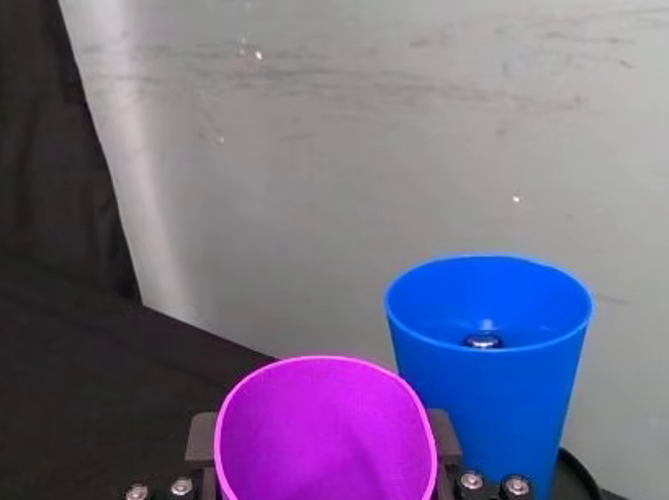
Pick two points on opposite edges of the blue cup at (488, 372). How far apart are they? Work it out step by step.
Physical size ≈ 5.3 cm
Edges: (395, 351), (570, 392)
Size in pixels = sqrt((570 - 395)^2 + (392 - 351)^2) = 180 px
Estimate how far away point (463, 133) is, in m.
0.656
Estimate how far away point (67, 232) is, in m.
0.942
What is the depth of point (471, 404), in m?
0.189
